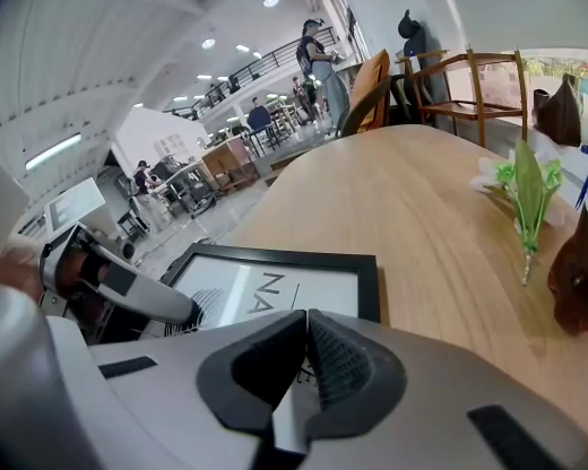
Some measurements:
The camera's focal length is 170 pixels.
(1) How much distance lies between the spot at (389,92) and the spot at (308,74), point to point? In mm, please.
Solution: 1948
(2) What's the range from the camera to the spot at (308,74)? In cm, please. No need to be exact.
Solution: 180
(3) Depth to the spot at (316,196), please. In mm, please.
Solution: 296
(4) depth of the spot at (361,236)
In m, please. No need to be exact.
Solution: 0.17
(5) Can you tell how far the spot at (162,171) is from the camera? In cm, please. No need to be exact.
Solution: 336
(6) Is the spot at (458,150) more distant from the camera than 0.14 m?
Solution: Yes
